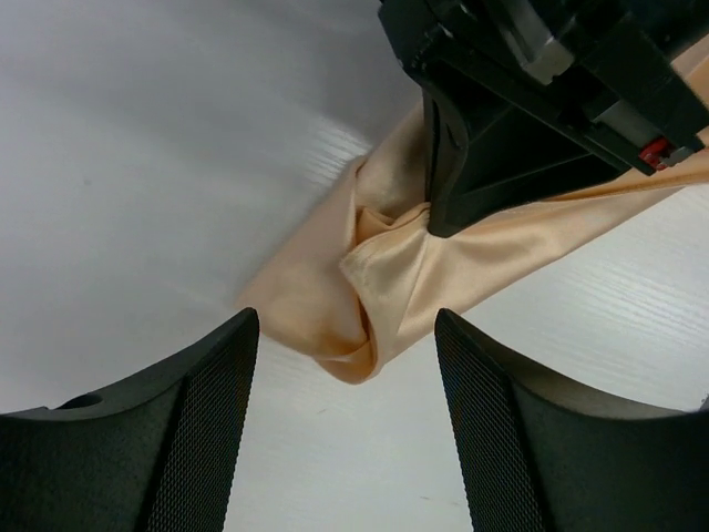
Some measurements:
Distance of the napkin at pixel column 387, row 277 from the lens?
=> Looks like 18.2 cm.
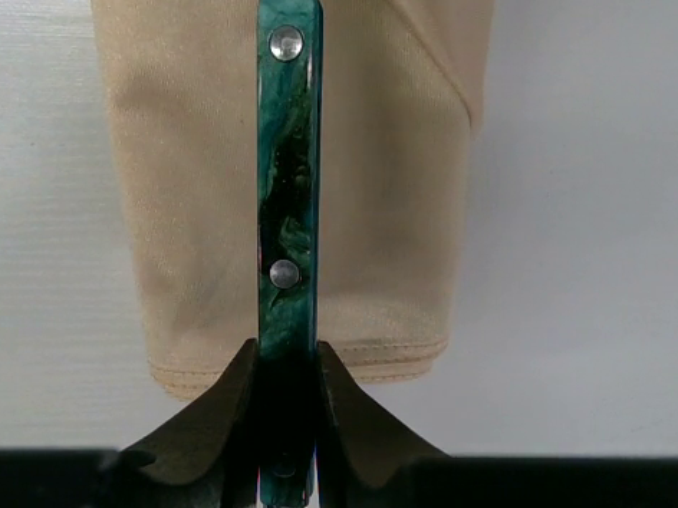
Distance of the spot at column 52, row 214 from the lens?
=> Looks like 15.3 cm.
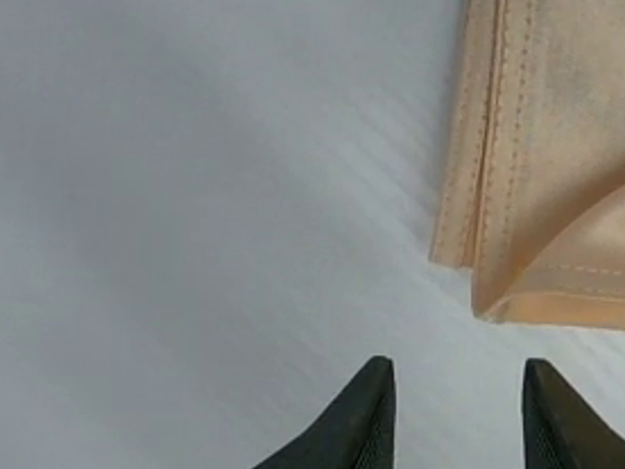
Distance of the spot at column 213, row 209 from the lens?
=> Looks like 21.8 cm.
